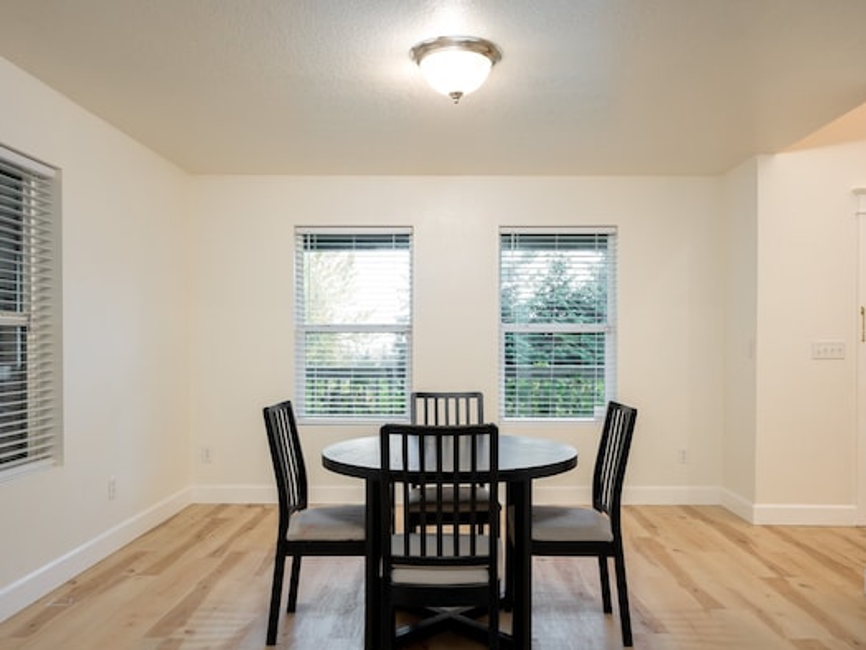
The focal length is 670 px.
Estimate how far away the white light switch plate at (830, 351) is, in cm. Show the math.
Edge pixels: (811, 350), (845, 350)
Actual size ≈ 22.6 cm
Size in the image = 845 − 811 = 34 px
Depth = focal length × actual size ÷ size in the image = 670 × 22.6 ÷ 34 = 445.4 cm
